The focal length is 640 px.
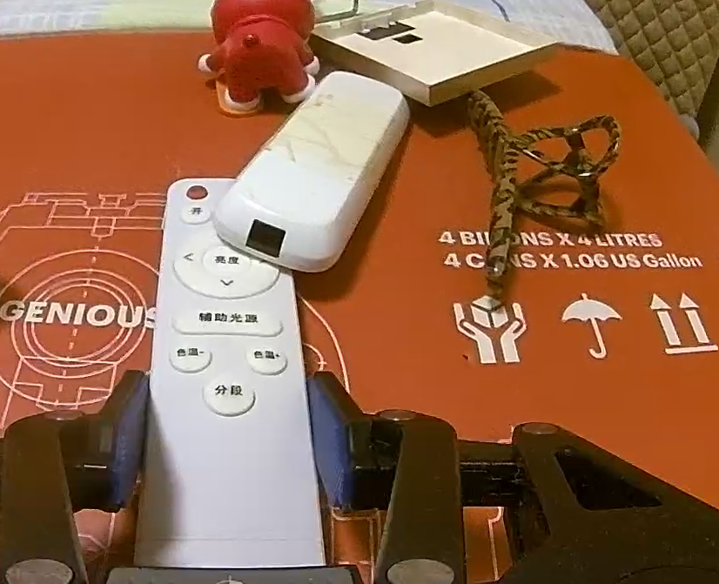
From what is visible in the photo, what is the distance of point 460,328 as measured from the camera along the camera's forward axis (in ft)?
0.658

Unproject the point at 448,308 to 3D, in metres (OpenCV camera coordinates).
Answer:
(0.028, 0.005, 0.205)

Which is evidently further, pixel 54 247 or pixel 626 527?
pixel 54 247

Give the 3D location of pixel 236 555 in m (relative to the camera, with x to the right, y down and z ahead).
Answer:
(-0.021, 0.050, 0.114)

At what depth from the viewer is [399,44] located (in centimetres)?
29.8

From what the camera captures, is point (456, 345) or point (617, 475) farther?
point (456, 345)

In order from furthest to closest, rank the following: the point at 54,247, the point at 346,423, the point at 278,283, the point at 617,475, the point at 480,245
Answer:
the point at 480,245
the point at 54,247
the point at 278,283
the point at 346,423
the point at 617,475

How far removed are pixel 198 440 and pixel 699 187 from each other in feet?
0.800

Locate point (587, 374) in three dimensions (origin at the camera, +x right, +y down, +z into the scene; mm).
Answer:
(71, 26, 194)

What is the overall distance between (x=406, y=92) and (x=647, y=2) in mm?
620

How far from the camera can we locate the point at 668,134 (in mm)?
290

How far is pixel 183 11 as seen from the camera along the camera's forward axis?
31.5 centimetres

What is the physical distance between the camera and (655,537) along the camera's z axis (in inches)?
2.61

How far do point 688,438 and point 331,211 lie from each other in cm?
13.2

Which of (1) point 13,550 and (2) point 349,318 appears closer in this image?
(1) point 13,550

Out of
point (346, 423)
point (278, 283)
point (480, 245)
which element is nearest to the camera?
point (346, 423)

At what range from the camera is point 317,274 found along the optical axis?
207mm

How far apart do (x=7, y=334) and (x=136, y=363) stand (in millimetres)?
43

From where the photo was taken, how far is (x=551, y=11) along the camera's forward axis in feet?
1.187

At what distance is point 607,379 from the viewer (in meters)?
0.193

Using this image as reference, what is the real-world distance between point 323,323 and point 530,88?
17.7cm

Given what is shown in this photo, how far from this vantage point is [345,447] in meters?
0.104

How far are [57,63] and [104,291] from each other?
0.152m
